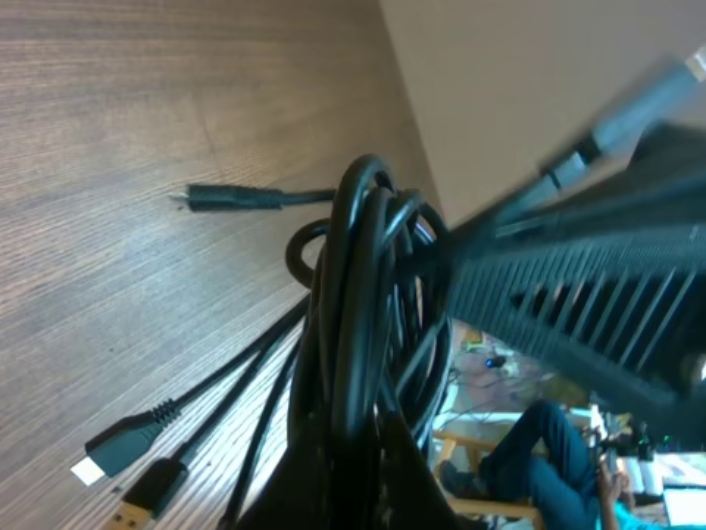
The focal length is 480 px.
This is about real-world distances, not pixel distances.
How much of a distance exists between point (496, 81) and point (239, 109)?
45.6 centimetres

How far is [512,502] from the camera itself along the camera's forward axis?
1.640 m

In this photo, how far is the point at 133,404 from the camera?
0.333 m

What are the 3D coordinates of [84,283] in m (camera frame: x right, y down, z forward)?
(-0.178, 0.012, 0.316)

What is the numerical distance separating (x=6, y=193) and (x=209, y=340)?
17.8 centimetres

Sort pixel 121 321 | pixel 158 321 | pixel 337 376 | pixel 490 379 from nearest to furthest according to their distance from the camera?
pixel 337 376, pixel 121 321, pixel 158 321, pixel 490 379

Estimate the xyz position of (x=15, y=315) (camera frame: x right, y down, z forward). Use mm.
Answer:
(-199, 30, 280)

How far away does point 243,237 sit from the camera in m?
0.445

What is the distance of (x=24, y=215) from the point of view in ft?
0.956

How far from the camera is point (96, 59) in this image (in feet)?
1.134

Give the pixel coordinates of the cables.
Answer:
(362,295)

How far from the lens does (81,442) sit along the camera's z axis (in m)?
0.301

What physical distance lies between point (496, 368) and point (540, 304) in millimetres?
2735

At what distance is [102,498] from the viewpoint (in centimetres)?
30.6

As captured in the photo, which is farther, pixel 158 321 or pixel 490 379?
pixel 490 379

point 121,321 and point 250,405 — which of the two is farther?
point 250,405

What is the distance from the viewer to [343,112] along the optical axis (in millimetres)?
625

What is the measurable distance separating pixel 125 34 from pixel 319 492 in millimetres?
406
